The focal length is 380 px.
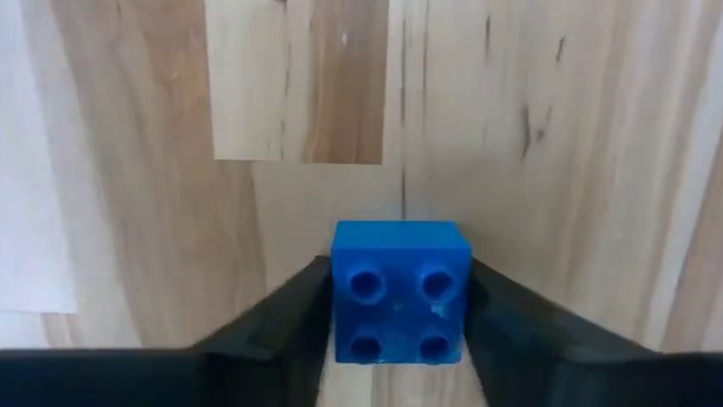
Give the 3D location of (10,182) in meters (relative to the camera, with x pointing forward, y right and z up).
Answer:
(0.100, -0.093, 0.006)

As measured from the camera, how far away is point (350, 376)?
0.12 m

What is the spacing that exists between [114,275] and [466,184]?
101 mm

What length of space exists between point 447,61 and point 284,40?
0.04 metres

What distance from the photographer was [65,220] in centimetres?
10.3

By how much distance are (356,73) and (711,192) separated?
10.0 centimetres

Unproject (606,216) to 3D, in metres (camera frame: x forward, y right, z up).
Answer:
(0.103, 0.067, -0.004)

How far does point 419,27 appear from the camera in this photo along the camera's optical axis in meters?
0.09

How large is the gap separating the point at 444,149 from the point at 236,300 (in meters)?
0.07

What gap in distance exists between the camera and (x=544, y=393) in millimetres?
62

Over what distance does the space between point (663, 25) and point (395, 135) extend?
2.69 inches

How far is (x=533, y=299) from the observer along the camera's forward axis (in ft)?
0.25

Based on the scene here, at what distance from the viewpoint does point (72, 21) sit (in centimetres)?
9.0

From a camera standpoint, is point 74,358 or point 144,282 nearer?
point 74,358

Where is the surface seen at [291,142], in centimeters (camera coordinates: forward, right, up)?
(9.8, -1.8, 1.6)

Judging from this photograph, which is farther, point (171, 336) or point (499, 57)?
point (171, 336)

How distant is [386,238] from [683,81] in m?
0.08

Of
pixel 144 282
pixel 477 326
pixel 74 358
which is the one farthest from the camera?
pixel 144 282

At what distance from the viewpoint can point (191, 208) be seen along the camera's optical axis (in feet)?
0.34

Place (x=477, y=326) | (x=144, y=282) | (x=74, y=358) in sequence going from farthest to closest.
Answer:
(x=144, y=282) → (x=477, y=326) → (x=74, y=358)

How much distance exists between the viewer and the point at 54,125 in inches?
3.79

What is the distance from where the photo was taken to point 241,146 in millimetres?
98
